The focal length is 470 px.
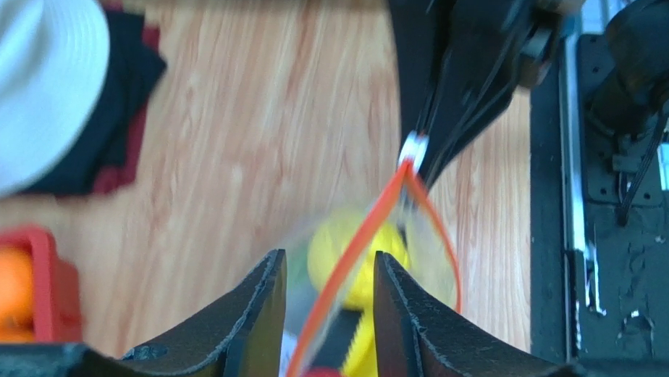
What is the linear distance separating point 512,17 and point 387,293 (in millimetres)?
112

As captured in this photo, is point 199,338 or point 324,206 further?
point 324,206

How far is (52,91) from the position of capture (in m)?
0.465

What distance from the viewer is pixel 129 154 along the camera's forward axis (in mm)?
489

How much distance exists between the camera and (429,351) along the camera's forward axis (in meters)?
0.075

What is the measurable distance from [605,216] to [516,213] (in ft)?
0.274

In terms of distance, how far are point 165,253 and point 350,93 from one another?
10.05 inches

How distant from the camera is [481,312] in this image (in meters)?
0.421

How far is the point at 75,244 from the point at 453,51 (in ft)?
1.389

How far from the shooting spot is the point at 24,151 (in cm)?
44.5

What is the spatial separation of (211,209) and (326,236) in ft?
0.671

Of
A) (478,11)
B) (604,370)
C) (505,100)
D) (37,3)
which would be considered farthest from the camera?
(37,3)

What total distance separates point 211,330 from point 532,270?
16.50 inches

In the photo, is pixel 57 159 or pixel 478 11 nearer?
pixel 478 11

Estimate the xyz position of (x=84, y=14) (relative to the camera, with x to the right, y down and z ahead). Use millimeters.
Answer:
(-272, -188, 513)

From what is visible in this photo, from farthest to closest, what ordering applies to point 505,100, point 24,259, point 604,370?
point 24,259
point 505,100
point 604,370

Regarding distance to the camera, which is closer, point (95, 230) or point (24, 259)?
point (24, 259)

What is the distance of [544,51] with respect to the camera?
21.6 centimetres

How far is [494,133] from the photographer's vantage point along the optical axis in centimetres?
49.0

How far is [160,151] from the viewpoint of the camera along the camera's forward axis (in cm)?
49.9

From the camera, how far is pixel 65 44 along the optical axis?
48.6cm

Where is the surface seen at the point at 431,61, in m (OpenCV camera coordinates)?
(0.041, -0.053, 0.200)

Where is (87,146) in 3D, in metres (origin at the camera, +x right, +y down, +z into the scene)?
(-0.241, -0.041, 0.458)
